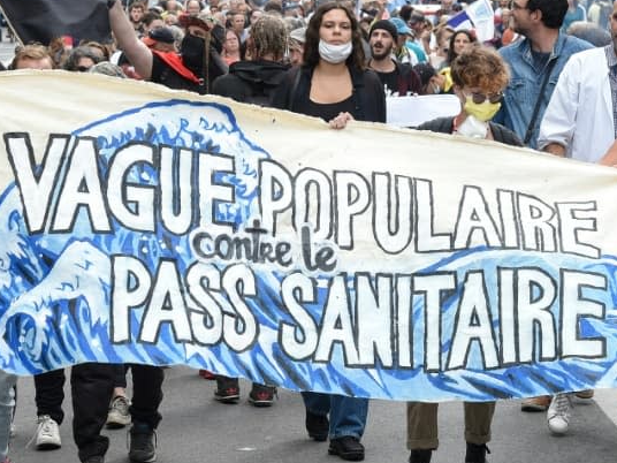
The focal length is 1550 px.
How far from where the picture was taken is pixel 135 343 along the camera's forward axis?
5.89 meters

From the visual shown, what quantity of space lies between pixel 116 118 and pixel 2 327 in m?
0.94

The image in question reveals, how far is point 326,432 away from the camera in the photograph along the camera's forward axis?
7.37 metres

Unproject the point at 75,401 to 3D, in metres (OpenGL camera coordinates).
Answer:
(-0.99, -0.72, -6.57)

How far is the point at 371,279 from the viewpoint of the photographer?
19.6ft

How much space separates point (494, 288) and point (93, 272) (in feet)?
5.05

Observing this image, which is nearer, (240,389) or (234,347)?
(234,347)

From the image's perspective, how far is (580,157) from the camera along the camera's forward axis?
303 inches

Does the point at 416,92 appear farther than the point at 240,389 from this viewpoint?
Yes

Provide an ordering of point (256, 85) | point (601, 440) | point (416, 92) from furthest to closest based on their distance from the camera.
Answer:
point (416, 92), point (256, 85), point (601, 440)

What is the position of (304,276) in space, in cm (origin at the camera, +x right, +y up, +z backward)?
(-2, -18, -597)

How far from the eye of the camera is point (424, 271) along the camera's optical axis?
597 centimetres

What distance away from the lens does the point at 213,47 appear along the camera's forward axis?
10.9 m

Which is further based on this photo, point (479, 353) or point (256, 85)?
point (256, 85)

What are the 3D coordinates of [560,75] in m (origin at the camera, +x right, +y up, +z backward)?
(1.27, 0.79, -7.83)

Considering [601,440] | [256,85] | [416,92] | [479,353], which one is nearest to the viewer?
[479,353]

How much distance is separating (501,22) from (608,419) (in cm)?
1669

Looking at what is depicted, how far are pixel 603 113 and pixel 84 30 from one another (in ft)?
11.7

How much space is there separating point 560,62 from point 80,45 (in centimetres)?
397

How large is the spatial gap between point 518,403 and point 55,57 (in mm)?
4580

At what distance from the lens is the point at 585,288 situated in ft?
19.4

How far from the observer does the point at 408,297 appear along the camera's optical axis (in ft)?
19.5

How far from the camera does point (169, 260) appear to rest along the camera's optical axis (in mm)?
5976
